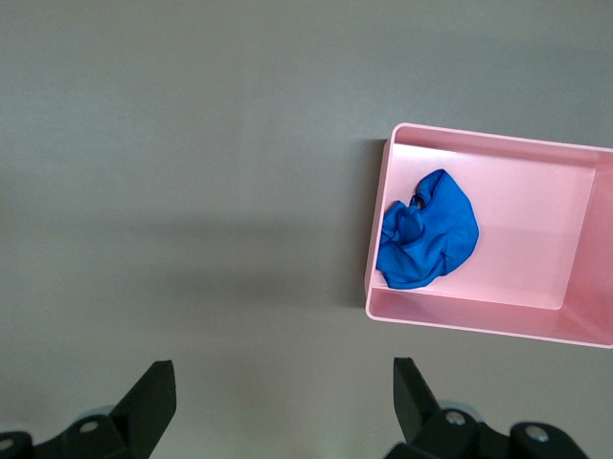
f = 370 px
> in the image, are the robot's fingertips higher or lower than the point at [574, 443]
In the image, the robot's fingertips appear higher than the point at [574, 443].
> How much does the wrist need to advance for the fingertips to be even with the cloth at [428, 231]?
I'd say 35.9 centimeters.
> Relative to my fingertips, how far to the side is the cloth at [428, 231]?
18.3 centimeters to the right or so.
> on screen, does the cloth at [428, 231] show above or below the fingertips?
In the 2D image, the cloth at [428, 231] is above the fingertips.
